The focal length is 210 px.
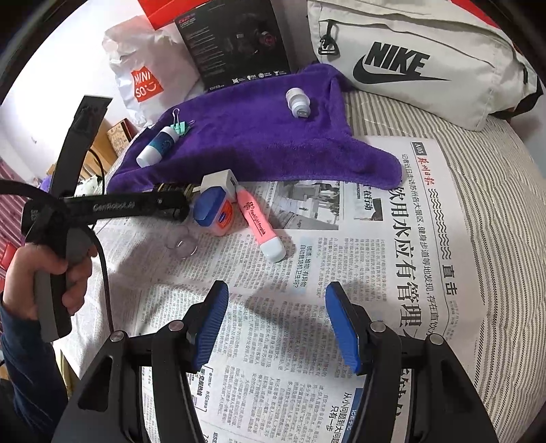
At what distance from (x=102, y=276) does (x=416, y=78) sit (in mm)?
483

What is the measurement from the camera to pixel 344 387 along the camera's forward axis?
9.9 cm

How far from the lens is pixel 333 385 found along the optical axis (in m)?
0.101

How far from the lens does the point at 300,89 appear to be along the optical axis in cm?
24.2

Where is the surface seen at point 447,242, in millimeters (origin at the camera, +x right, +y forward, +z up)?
(131, 123, -8)

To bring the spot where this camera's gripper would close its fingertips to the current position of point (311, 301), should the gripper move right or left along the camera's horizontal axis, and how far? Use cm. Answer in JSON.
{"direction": "right", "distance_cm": 2.1}

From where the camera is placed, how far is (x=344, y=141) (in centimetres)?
15.1

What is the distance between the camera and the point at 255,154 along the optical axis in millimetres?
181

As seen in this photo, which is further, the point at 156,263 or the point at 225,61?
the point at 225,61

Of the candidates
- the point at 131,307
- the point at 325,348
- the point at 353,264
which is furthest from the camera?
the point at 131,307

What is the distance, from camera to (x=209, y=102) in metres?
0.327

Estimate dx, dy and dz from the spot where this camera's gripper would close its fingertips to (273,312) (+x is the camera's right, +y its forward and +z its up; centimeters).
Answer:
(-0.3, 0.1, -1.6)

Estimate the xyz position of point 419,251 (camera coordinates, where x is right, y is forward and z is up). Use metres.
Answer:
(0.104, 0.129, -0.014)

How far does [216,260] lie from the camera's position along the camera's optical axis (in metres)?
0.170

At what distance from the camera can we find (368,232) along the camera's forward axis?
149mm

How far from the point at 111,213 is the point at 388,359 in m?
0.187

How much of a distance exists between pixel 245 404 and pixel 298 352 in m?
0.054

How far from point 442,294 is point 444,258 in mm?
29

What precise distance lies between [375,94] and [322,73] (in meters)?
0.092

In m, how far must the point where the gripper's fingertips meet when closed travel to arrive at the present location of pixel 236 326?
0.041

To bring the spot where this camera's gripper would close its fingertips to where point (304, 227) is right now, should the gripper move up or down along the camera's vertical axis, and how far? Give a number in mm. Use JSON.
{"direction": "up", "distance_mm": 41}

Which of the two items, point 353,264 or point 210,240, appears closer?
point 353,264

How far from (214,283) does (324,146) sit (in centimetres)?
13.1

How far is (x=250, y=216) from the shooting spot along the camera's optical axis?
0.563ft

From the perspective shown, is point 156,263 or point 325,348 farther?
point 156,263

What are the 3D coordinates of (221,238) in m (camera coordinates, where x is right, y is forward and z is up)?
(-0.049, 0.182, -0.005)

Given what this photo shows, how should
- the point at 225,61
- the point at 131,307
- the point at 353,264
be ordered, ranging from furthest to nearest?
1. the point at 225,61
2. the point at 131,307
3. the point at 353,264
